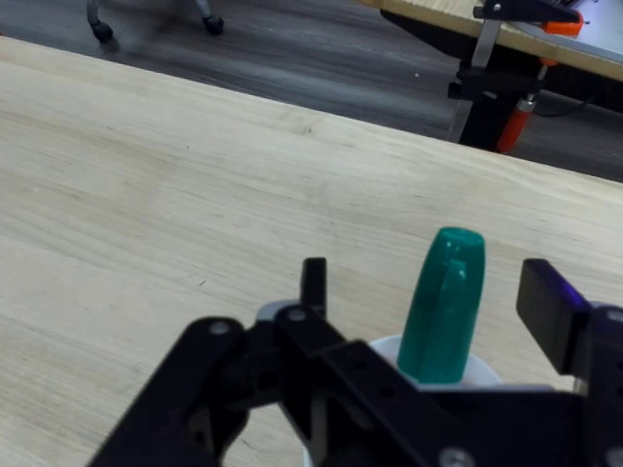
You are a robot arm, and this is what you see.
How far does the spot at pixel (x=45, y=115) sit from the green marker at pixel (x=443, y=311)? Give it in inches.
~12.8 inches
the depth at the spot at pixel (x=272, y=198)? Give it in inches.
~11.8 inches
What's the z-distance of the spot at pixel (x=50, y=405) from the camera? Give it in inches.
~9.7 inches
Guess how far the green marker at pixel (x=443, y=311) is from the lens. Give it in inches.
~5.5 inches
